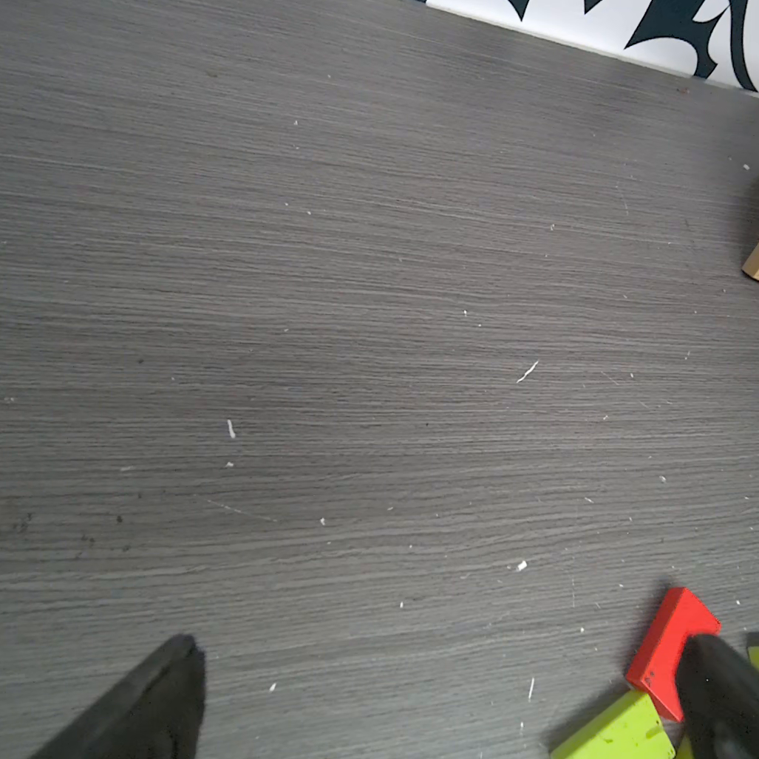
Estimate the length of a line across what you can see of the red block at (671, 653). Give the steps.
Actual size ≈ 6.1 cm
Edge pixels: (652, 700), (696, 595)
Apparent size = sqrt((696 - 652)^2 + (700 - 595)^2) = 114 px
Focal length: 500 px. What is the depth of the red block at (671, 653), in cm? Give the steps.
Distance from the camera = focal length * actual size / apparent size = 500 * 6.1 / 114 = 26.8 cm
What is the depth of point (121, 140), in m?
0.32
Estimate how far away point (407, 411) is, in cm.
29.9
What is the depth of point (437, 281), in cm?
34.2
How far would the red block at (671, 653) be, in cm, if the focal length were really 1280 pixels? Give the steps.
Distance from the camera = focal length * actual size / apparent size = 1280 * 6.1 / 114 = 68.5 cm
